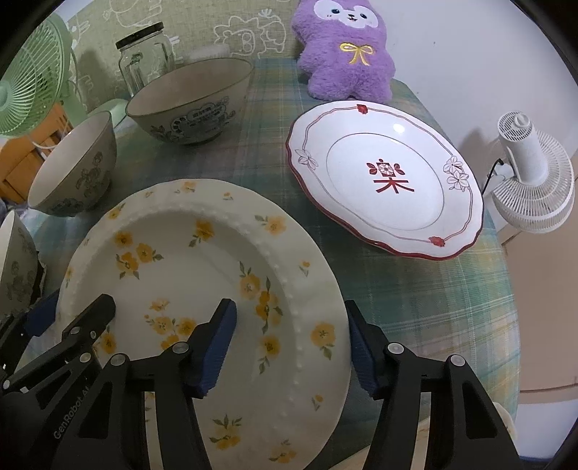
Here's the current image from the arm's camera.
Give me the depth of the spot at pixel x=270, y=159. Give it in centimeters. 18.6 cm
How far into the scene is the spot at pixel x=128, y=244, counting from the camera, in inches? 4.9 in
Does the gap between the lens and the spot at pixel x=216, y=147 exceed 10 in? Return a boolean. false
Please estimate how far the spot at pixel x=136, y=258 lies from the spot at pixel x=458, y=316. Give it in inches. 9.4 in
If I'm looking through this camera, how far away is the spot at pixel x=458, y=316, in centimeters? 12.6 cm
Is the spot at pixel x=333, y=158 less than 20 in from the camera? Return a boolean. true
